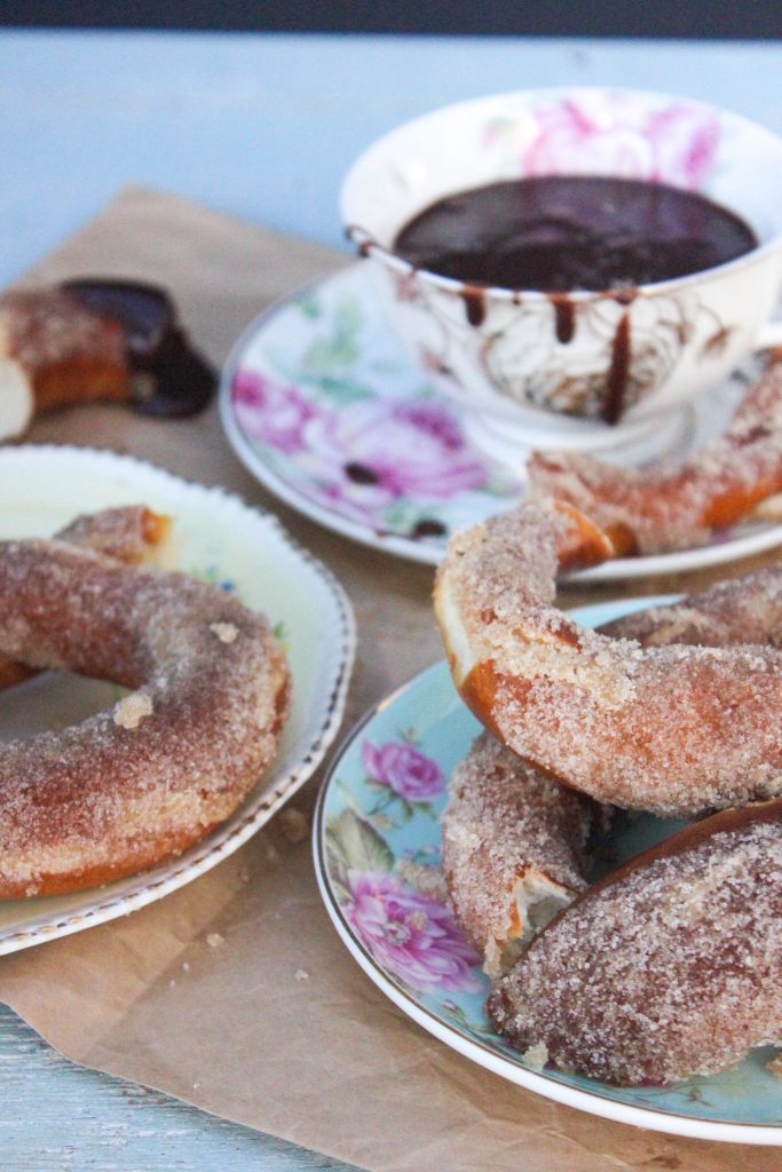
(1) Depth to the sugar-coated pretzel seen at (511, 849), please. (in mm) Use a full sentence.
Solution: In this image, the depth of the sugar-coated pretzel seen at (511, 849) is roughly 374 millimeters.
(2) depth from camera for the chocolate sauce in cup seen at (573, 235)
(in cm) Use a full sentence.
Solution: The distance between the lens and the chocolate sauce in cup seen at (573, 235) is 50 centimeters.
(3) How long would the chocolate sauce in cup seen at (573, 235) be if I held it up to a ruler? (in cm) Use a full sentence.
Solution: Along its longest axis, the chocolate sauce in cup seen at (573, 235) measures 9 centimeters.
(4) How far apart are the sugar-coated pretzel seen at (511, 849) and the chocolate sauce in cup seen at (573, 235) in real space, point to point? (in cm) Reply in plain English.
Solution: Straight-line distance, the sugar-coated pretzel seen at (511, 849) to the chocolate sauce in cup seen at (573, 235): 18 centimeters.
